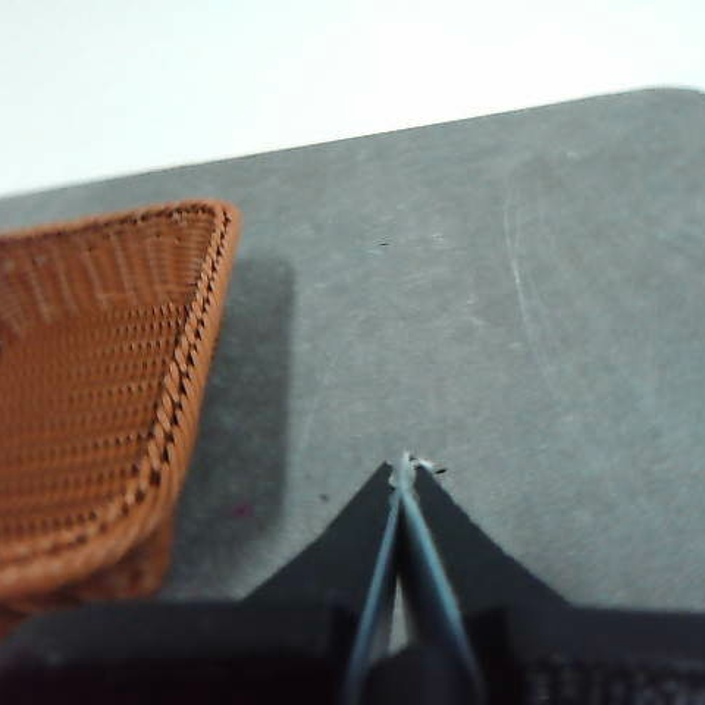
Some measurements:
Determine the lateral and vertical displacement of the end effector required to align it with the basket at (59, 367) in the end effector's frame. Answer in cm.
left: 19.8, down: 7.4
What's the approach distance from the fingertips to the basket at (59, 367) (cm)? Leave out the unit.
23.5
